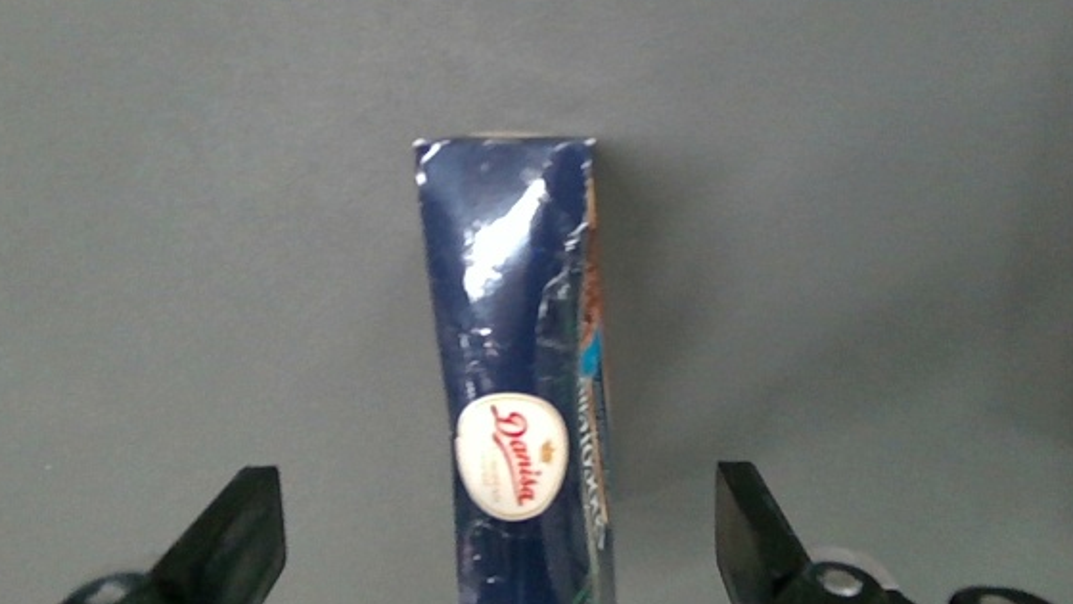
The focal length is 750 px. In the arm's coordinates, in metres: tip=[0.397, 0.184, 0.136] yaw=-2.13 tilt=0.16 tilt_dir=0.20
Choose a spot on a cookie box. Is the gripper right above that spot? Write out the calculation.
Cookie box: at (525, 407)
Where the gripper would land: (506, 435)
Offset right in the image ≈ 0.005 m
Offset up in the image ≈ 0.007 m
Image right, in the arm's axes = (cos(yaw), sin(yaw)) = (cos(-2.13), sin(-2.13)) = (-0.531, -0.848)
Image up, in the arm's axes = (-sin(yaw), cos(yaw)) = (0.848, -0.531)
Move = offset right · image right + offset up · image up = 0.005 · (-0.531, -0.848) + 0.007 · (0.848, -0.531) = (0.003, -0.008) m
New position = tip + move = (0.397, 0.184) + (0.003, -0.008) = (0.400, 0.176) m
Distance to move = √(0.003² + (-0.008)²) = 0.009 m
Lined up (within 0.02 m)? 0.009 < 0.02, so yes
